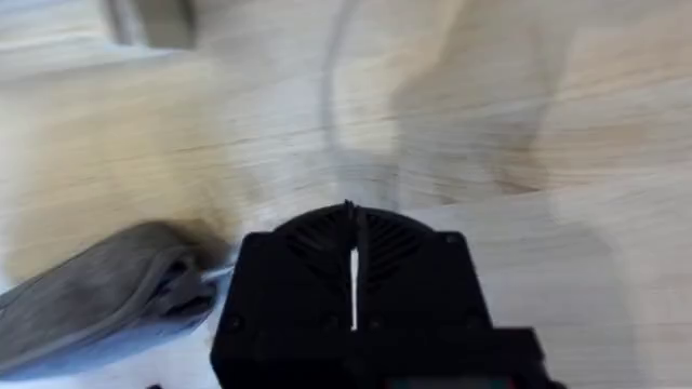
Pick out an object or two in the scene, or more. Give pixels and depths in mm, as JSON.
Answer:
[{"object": "bag", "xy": [97, 297], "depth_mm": 259}]

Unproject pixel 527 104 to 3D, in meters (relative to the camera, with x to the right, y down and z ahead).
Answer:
(0.098, -0.047, 0.221)

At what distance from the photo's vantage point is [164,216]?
294 millimetres

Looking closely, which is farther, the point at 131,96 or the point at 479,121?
the point at 131,96

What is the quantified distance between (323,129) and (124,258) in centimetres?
16.0

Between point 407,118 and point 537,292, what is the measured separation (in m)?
0.14

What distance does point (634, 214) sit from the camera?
22.5 cm

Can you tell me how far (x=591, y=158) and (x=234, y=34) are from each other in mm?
222

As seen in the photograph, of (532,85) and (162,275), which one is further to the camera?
(162,275)

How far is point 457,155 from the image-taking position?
0.778 feet

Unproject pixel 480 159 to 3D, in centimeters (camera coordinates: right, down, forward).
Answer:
(7.7, -1.8, 23.5)

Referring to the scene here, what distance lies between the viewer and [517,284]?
252 mm

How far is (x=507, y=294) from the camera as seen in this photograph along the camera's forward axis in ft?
0.84

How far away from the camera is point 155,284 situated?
25.9 cm

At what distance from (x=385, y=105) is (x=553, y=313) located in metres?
0.17

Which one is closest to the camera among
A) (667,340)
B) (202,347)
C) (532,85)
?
(532,85)

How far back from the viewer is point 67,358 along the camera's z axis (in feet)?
0.86

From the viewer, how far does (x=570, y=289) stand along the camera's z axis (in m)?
0.25
